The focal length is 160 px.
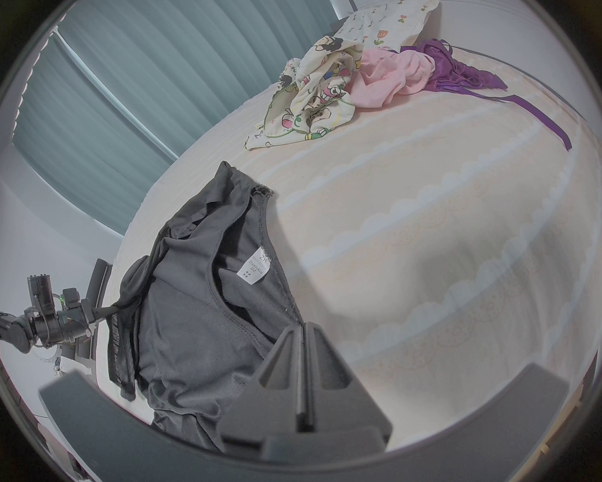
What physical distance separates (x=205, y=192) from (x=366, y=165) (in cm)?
23.1

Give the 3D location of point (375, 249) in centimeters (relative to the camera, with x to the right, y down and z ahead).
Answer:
(5.6, 0.7, 11.9)

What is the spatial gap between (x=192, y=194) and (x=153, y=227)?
24.0 cm

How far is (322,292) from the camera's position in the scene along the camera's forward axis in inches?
4.78

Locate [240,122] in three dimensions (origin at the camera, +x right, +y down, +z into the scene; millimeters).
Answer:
(-223, -437, 509)

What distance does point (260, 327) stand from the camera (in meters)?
0.12

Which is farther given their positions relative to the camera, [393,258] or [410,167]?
[410,167]

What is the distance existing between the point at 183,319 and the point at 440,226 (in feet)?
0.91

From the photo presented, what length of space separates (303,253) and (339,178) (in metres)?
0.09

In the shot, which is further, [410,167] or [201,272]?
[201,272]

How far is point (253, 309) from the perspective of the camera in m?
0.12

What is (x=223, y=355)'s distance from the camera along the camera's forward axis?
119 mm

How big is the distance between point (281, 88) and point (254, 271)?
0.910 ft

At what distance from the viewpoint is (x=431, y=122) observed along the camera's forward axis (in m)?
0.15

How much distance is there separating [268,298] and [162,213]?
0.54 meters

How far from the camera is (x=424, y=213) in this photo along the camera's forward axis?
11.2 centimetres

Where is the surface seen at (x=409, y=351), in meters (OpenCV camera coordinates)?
(0.067, 0.068, 0.079)

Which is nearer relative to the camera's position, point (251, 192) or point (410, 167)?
point (410, 167)

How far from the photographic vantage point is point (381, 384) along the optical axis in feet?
0.25

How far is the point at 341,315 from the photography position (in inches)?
4.25

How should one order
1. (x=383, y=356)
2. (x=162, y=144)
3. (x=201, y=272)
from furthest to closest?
(x=162, y=144) → (x=201, y=272) → (x=383, y=356)

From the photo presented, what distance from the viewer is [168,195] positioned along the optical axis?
1.634ft

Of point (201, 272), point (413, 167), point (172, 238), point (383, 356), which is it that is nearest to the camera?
point (383, 356)
